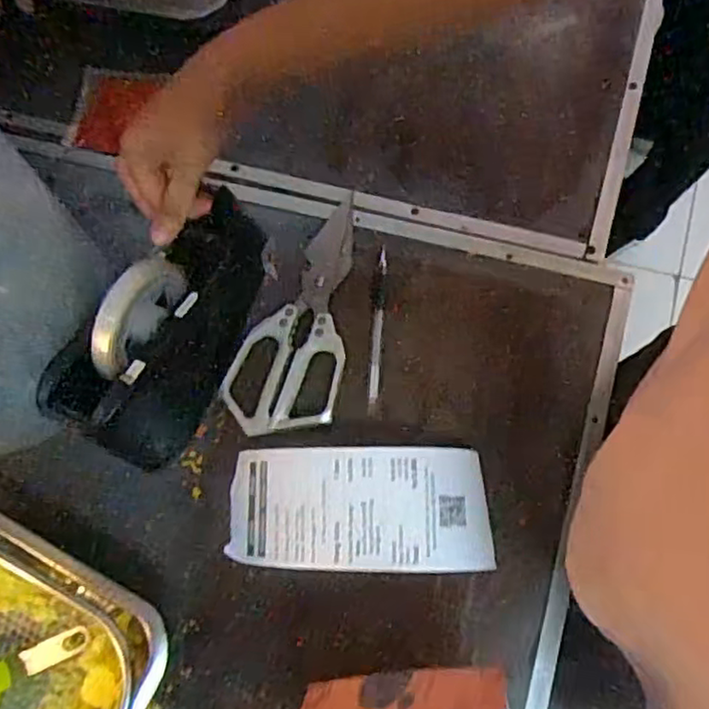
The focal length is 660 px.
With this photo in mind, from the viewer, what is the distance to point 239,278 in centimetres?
52.1

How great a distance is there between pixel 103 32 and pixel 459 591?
59.5cm

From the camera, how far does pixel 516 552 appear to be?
460 millimetres

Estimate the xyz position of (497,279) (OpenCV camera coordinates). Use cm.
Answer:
(11.1, -5.8, 51.2)

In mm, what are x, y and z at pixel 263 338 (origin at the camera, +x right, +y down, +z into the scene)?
(-70, -12, 507)

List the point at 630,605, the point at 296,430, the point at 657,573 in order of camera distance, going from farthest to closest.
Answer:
the point at 296,430 → the point at 630,605 → the point at 657,573

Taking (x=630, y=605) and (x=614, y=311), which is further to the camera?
(x=614, y=311)

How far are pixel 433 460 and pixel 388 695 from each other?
0.151 m

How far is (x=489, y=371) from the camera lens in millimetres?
497

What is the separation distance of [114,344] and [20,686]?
0.249 metres

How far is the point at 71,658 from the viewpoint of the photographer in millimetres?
453

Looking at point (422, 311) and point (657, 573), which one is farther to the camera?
point (422, 311)

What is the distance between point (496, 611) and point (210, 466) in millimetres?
229

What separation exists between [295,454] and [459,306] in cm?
17.0

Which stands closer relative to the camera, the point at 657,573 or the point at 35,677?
the point at 657,573

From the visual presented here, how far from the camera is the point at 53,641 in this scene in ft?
1.500

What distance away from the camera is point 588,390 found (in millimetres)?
486

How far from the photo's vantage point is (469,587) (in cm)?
45.4

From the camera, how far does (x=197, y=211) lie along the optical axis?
43.0 centimetres

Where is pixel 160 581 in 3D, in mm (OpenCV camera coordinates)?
(-138, 161, 469)

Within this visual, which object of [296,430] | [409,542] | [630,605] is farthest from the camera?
[296,430]

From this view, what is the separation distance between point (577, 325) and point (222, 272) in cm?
27.5

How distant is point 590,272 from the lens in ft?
1.663
